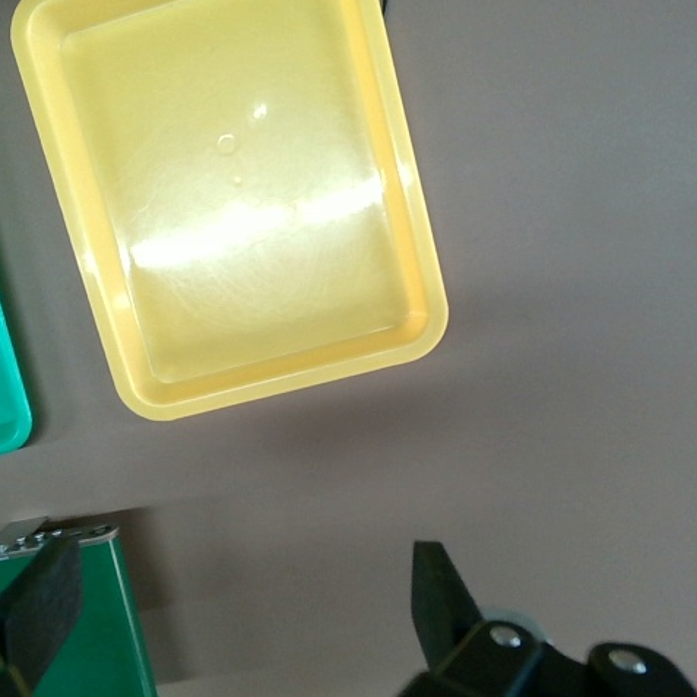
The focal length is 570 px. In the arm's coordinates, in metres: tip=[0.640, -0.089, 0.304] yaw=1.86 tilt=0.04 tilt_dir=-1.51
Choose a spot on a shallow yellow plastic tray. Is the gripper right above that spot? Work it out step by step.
Shallow yellow plastic tray: at (225, 138)
Where the gripper would land: (288, 386)
Offset right in the picture ≈ -0.047 m
Offset up in the picture ≈ 0.195 m
Picture right, in the arm's axes = (cos(yaw), sin(yaw)) = (cos(1.86), sin(1.86)) = (-0.285, 0.958)
Picture up, in the arm's axes = (-sin(yaw), cos(yaw)) = (-0.958, -0.285)
Move = offset right × picture right + offset up × picture up = -0.047 × (-0.285, 0.958) + 0.195 × (-0.958, -0.285) = (-0.173, -0.101) m
Target = tip + move = (0.640, -0.089) + (-0.173, -0.101) = (0.467, -0.190) m
Length of the move = √((-0.173)² + (-0.101)²) = 0.200 m
Lined up (within 0.02 m)? 0.200 ≥ 0.02, so no
